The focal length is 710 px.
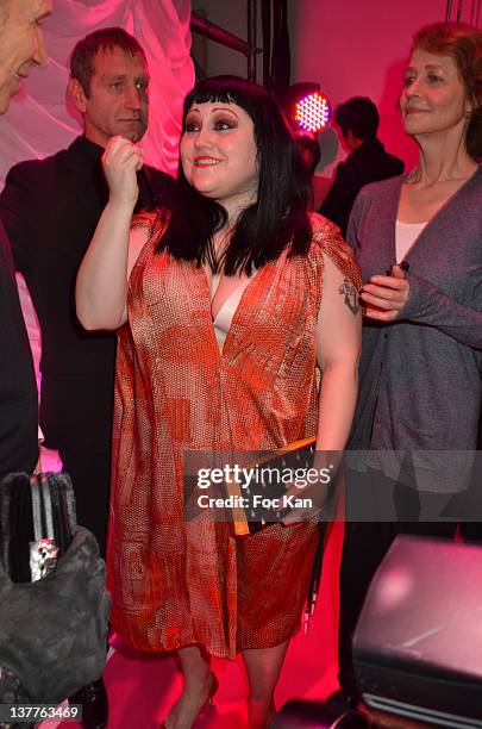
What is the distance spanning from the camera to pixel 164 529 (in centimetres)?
173

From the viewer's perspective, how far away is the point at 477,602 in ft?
1.89

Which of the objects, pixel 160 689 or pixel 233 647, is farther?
pixel 160 689

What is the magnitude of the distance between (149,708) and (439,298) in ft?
4.67

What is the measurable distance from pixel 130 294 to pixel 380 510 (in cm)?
86

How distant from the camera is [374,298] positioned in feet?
5.15

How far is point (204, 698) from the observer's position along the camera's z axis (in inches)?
75.9

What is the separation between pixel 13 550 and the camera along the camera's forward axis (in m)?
1.01

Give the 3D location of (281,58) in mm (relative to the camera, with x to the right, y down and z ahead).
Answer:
(309, -2334, 5445)

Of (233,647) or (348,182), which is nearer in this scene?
(233,647)

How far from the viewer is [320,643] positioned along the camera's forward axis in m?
2.46

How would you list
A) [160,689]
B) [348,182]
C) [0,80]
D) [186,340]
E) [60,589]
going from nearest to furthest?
[60,589] < [0,80] < [186,340] < [160,689] < [348,182]

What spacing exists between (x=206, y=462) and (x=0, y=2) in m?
1.01

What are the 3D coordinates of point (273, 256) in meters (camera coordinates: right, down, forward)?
(0.07, -0.25, 1.65)

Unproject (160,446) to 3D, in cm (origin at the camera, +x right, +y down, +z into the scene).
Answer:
(-19, 19, 169)

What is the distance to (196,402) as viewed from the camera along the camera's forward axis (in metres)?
1.65

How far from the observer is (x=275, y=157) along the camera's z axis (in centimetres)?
166

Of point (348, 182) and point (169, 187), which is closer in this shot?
point (169, 187)

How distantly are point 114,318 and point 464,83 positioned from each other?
1.07 meters

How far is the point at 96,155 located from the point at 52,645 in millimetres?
1538

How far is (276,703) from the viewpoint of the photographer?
2074 millimetres

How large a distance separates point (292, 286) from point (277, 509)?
510 millimetres

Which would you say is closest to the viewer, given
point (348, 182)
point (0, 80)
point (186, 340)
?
point (0, 80)
